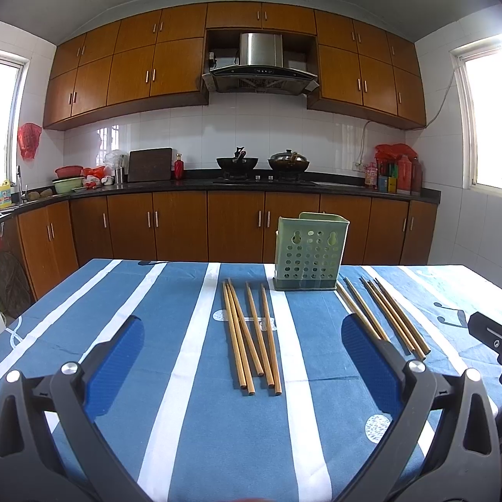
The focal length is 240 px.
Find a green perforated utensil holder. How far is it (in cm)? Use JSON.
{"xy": [310, 241], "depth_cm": 42.4}
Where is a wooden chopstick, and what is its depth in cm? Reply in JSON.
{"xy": [252, 306], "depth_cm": 39.6}
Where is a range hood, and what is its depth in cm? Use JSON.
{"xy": [261, 72], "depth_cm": 135.1}
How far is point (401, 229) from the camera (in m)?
1.61
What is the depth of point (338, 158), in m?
1.98
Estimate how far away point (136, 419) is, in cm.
17.7
